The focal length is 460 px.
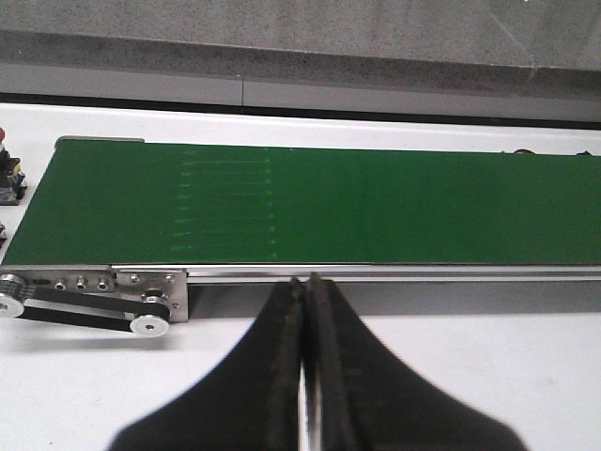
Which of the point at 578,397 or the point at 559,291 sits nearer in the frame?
the point at 578,397

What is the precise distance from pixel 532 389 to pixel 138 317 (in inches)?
12.39

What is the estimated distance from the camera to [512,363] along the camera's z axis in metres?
0.39

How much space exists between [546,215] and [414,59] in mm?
257

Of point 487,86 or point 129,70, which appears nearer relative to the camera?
point 129,70

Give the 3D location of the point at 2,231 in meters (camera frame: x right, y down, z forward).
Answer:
(-0.271, 0.024, 0.420)

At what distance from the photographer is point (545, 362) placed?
393mm

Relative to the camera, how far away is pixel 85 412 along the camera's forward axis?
32.7cm

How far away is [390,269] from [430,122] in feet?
1.16

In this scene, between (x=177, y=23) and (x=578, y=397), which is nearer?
(x=578, y=397)

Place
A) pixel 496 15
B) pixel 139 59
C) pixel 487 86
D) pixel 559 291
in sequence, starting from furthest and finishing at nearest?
pixel 496 15 > pixel 487 86 > pixel 139 59 > pixel 559 291

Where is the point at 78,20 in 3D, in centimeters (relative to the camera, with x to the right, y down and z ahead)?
(-26.5, -21.9, 55.2)

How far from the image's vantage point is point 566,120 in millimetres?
671

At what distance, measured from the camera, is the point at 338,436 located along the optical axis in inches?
2.44

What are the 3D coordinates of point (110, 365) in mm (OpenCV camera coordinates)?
(-146, 122, 354)

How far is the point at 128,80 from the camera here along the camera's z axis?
0.58m

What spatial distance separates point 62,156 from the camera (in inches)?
16.35

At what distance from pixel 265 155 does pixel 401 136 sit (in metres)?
0.24

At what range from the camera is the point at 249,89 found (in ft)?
1.97

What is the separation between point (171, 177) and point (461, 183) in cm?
27.2

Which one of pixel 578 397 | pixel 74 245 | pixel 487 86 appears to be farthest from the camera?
pixel 487 86

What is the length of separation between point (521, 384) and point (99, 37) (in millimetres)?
553

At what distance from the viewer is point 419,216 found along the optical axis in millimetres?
405
